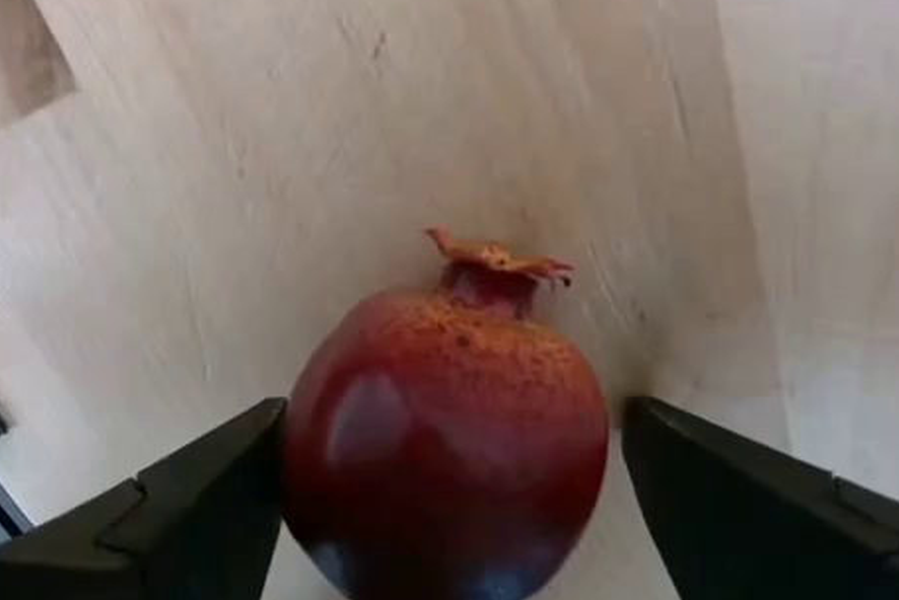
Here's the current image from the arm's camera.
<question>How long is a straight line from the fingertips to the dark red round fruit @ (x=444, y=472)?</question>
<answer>2.9 centimeters in a straight line.</answer>
